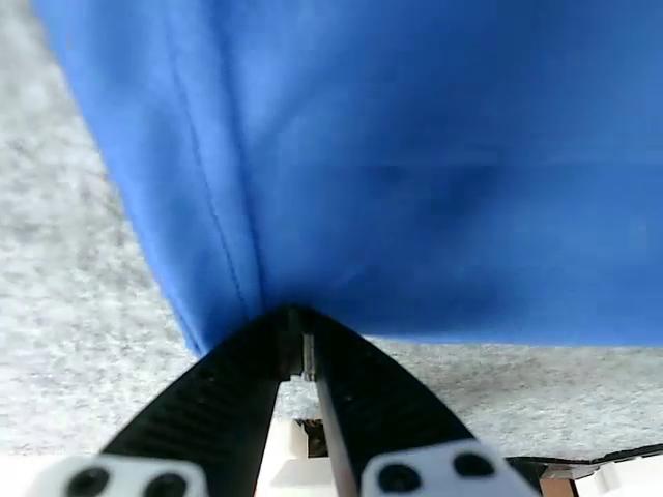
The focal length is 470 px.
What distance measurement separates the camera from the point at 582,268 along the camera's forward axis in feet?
0.361

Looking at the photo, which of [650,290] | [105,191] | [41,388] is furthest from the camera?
[41,388]

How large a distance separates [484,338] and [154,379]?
4.25 inches

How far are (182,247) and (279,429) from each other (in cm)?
11.5

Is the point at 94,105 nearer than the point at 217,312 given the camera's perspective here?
Yes

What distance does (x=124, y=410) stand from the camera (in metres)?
0.182

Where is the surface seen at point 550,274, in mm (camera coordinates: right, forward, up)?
(54, 111, -7)

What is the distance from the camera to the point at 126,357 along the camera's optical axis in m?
0.147

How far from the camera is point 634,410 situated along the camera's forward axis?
21.2 cm

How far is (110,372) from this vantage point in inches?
6.10

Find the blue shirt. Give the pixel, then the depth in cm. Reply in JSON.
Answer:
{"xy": [414, 154], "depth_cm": 8.7}

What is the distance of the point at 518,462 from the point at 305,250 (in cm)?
22.7

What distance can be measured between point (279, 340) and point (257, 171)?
0.047 m

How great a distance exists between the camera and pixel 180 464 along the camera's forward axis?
7.5 cm

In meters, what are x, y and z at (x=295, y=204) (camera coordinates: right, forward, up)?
(-0.005, 0.095, 0.008)

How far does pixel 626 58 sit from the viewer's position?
72 mm

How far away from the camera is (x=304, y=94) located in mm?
77

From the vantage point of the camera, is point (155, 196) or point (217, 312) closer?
point (155, 196)
